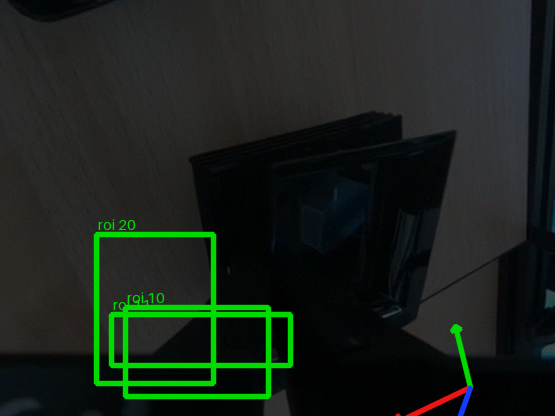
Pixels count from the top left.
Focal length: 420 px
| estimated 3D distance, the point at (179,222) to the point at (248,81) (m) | 0.06 |
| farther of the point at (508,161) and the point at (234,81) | point at (508,161) |
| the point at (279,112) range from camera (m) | 0.17 |
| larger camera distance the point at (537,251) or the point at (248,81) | point at (537,251) |
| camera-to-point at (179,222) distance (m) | 0.16 |
